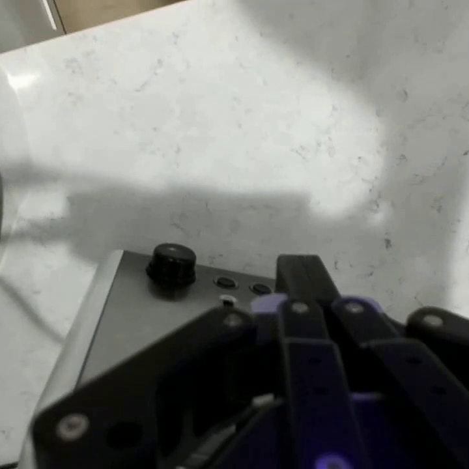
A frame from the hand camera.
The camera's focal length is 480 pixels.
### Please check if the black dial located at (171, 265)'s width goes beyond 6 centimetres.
no

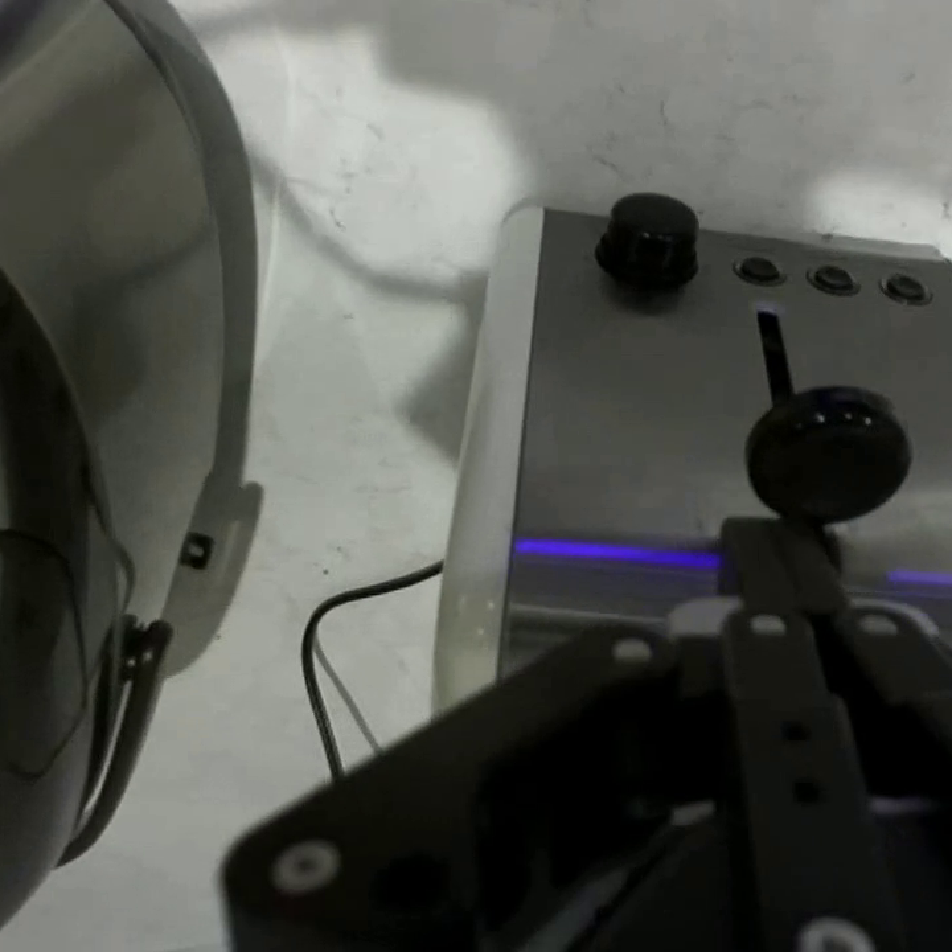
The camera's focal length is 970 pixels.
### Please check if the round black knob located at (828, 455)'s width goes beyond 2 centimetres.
yes

